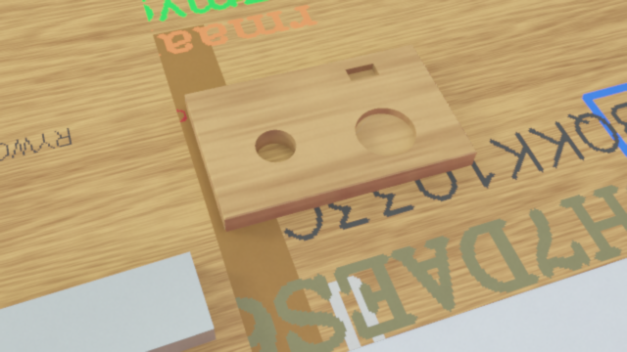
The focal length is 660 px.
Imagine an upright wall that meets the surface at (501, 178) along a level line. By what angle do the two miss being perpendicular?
0 deg
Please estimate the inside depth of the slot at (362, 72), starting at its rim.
0.4 cm
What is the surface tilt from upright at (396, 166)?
89 deg
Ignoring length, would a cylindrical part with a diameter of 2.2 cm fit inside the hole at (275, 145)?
No
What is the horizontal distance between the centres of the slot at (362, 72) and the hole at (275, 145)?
5.1 cm
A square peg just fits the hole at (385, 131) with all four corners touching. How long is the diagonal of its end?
2.3 cm
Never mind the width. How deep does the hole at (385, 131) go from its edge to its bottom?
0.4 cm
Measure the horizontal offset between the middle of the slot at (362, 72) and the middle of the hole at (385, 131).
3.1 cm
